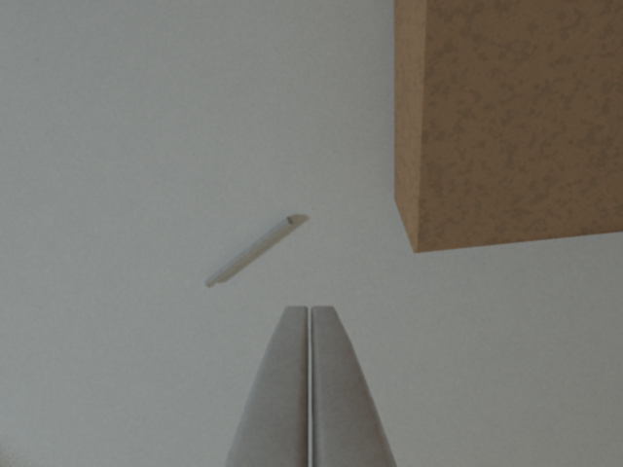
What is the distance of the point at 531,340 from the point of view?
202mm

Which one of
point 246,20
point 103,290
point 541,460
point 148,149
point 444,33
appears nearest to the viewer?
point 444,33

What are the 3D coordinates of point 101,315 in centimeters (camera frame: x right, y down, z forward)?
(-9.2, 3.6, 18.6)

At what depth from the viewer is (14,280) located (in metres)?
0.173

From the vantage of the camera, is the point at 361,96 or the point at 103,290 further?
the point at 103,290

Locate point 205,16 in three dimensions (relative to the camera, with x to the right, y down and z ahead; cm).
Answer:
(-3.0, -6.1, 12.0)

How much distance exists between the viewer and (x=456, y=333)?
0.650 feet

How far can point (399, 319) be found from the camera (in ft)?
0.630

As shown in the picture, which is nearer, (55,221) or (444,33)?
(444,33)

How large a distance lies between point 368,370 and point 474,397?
6.4cm

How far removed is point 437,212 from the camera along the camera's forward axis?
11.9 cm

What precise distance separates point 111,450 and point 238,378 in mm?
104

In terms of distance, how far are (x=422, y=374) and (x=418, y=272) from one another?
2.69 inches

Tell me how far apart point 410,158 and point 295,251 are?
67 millimetres

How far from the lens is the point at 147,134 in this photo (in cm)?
13.9

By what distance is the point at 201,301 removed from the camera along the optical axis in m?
0.183

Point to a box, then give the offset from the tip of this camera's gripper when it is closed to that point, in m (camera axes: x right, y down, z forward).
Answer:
(507, 121), offset (0.049, -0.054, -0.020)

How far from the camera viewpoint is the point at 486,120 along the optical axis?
104 millimetres
